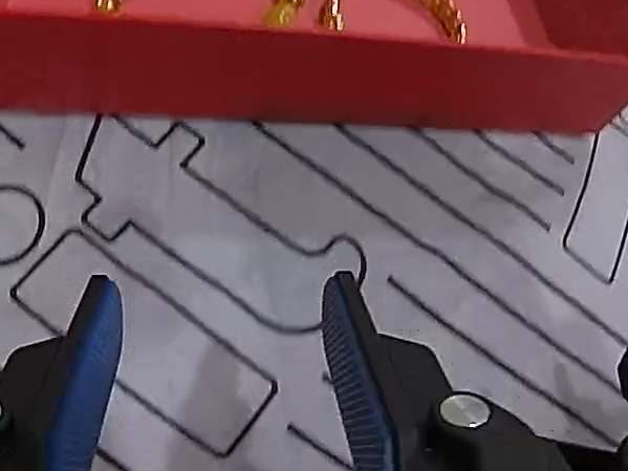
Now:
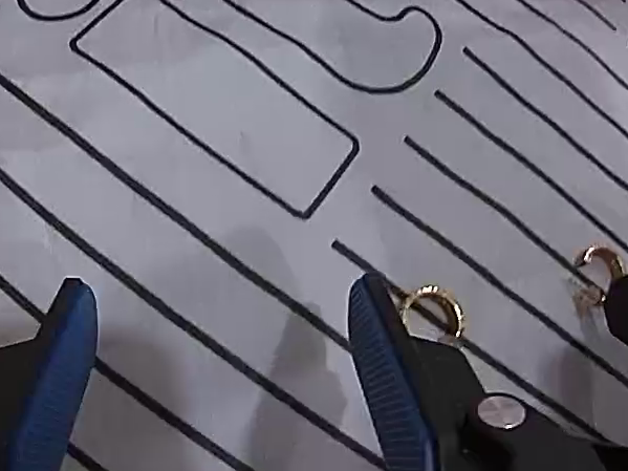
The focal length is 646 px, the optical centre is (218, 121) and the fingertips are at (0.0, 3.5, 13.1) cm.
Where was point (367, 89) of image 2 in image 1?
[288, 330]
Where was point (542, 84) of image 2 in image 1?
[464, 301]
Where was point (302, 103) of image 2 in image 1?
[225, 348]
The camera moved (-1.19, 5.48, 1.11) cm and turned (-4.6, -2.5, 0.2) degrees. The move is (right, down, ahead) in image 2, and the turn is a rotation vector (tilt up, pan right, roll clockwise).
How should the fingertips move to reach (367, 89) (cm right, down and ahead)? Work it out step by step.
Same point in image 1: (288, 330)
Lens distortion: small
Corrected for the turn = (288, 330) rotated by (4.6, 2.5, -0.2) degrees = (315, 275)
Disparity in y = 275 - 89 = 186 px
Pixels from centre = 275 - 121 = 154 px
Depth = (focal length × move down - pixels from centre × move ahead) / disparity = (646 × 5.48 - 154 × 1.11) / 186 = (3540.08 - 170.94) / 186 = 3369.14 / 186 = 18.1 cm
Right of the camera = (x - centre x) × depth / focal length = (367 - 218) × 18.1 / 646 = 4.2 cm
Down from the camera = (y - centre y) × depth / focal length = (89 - 121) × 18.1 / 646 = -0.9 cm
Offset = (right, down, depth) - fingertips = (4.2, -0.9, 18.1) - (0.0, 3.5, 13.1) = (4.2, -4.4, 5.0) cm
Would closing now pinch that exact spot? no
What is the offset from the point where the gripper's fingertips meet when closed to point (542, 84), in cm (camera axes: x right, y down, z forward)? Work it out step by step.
Same point in image 1: (464, 301)
Lens distortion: too large to triangulate
Depth by eye ≈ 18.3 cm
Right of the camera ≈ 10.1 cm
Down from the camera ≈ -1.2 cm
Offset = (right, down, depth) - fingertips = (10.1, -1.2, 18.3) - (0.0, 3.5, 13.1) = (10.1, -4.7, 5.2) cm
Would closing now pinch that exact spot? no
